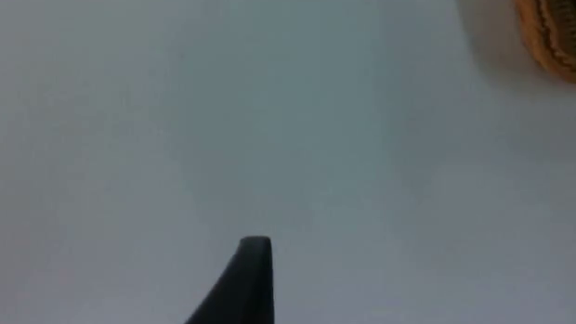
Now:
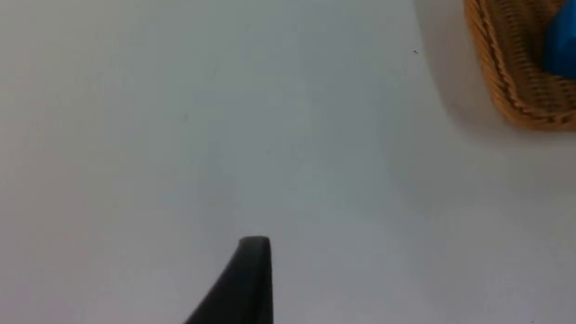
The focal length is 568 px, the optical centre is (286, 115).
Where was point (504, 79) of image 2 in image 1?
[546, 23]
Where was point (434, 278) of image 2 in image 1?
[447, 239]
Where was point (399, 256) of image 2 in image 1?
[411, 214]
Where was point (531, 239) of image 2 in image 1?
[555, 199]
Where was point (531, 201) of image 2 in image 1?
[558, 158]
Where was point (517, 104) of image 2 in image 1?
[557, 53]
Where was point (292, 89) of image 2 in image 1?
[301, 23]
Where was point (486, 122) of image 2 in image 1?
[515, 67]
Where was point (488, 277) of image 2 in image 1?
[505, 239]
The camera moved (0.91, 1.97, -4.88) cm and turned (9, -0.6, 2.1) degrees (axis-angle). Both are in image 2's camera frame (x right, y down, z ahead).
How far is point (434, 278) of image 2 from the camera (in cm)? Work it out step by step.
In image 1: (447, 239)
Lens distortion: small
Corrected for the turn = (447, 239) rotated by (-9, 0.6, -2.1) degrees = (468, 331)
Disparity in y = 331 - 278 = 53 px
Pixels from centre = 331 - 115 = 216 px
Depth = (focal length · move down - pixels from centre · move ahead) / disparity = (568 · 1.97 - 216 · (-4.88)) / 53 = (1118.96 - (-1054.08)) / 53 = 2173.04 / 53 = 41.0 cm
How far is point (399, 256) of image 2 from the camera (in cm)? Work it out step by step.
In image 1: (411, 214)
Lens distortion: small
Corrected for the turn = (411, 214) rotated by (-9, 0.6, -2.1) degrees = (428, 305)
Disparity in y = 305 - 256 = 49 px
Pixels from centre = 305 - 115 = 190 px
Depth = (focal length · move down - pixels from centre · move ahead) / disparity = (568 · 1.97 - 190 · (-4.88)) / 49 = (1118.96 - (-927.2)) / 49 = 2046.16 / 49 = 41.8 cm
